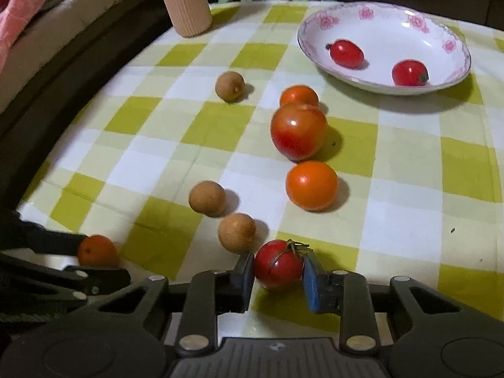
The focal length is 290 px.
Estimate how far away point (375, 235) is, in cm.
18.0
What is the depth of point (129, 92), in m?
0.300
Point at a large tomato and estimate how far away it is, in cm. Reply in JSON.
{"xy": [299, 130], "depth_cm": 19.2}
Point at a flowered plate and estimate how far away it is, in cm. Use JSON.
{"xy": [461, 53], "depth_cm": 22.2}
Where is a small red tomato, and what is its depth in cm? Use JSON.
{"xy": [279, 263], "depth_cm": 13.3}
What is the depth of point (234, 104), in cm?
26.2
